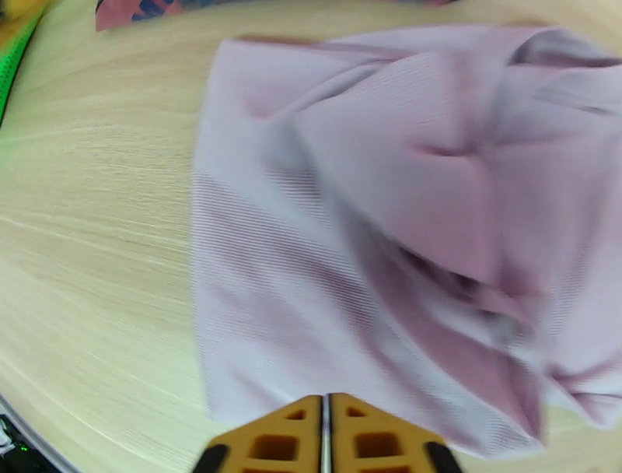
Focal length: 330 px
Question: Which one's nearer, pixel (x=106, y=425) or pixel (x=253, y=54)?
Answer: Pixel (x=253, y=54)

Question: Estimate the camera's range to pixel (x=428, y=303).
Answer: 159mm

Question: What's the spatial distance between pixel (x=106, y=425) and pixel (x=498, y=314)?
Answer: 311mm

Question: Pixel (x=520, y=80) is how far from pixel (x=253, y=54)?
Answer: 166mm

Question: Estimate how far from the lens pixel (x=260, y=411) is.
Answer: 179mm

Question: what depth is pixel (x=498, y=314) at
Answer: 155mm

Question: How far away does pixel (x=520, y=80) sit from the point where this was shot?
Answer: 153mm

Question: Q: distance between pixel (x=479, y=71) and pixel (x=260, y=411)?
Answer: 245mm

